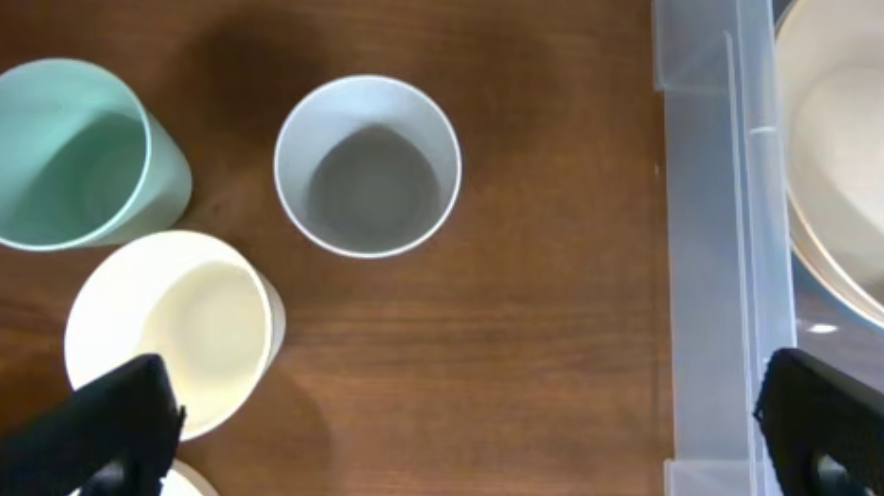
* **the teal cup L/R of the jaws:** left
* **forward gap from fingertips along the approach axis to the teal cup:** 20.5 cm
